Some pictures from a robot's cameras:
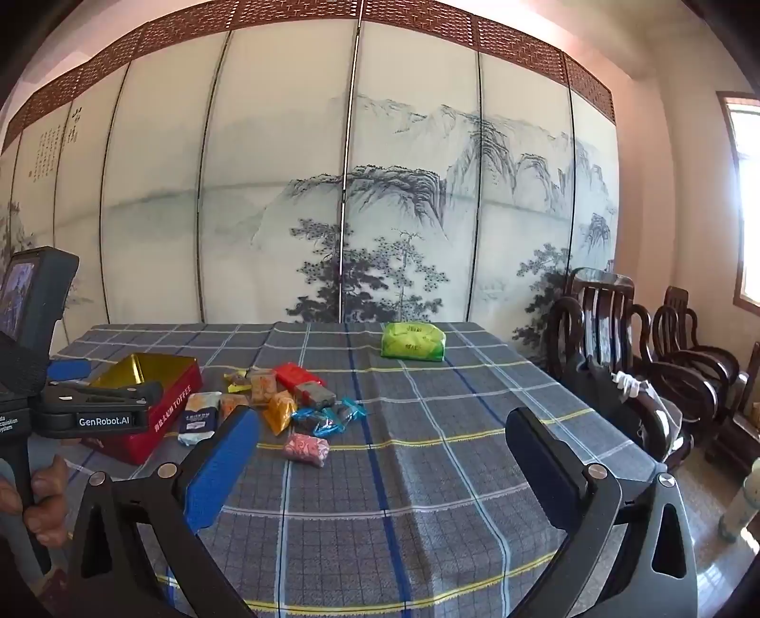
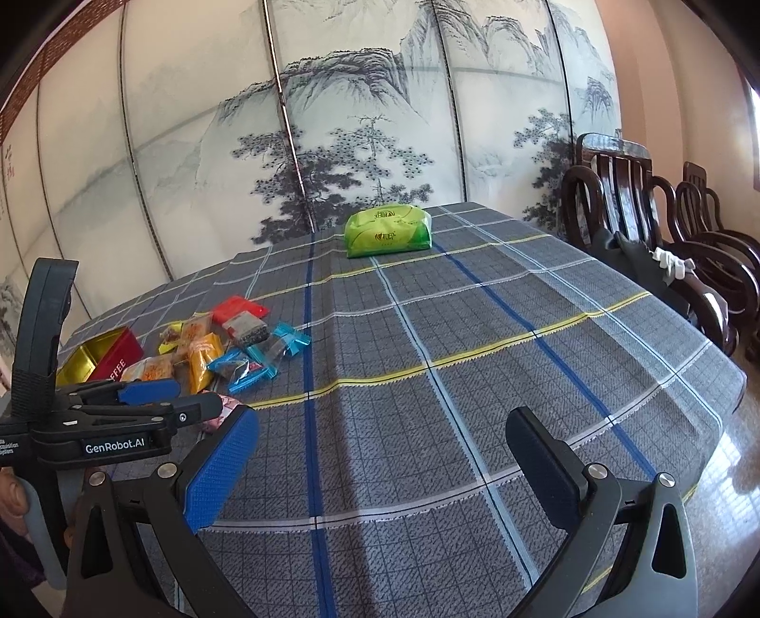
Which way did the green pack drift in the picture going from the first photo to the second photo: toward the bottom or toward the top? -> toward the top
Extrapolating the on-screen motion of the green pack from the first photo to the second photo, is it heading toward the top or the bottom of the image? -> the top
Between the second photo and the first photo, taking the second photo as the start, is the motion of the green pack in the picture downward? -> yes
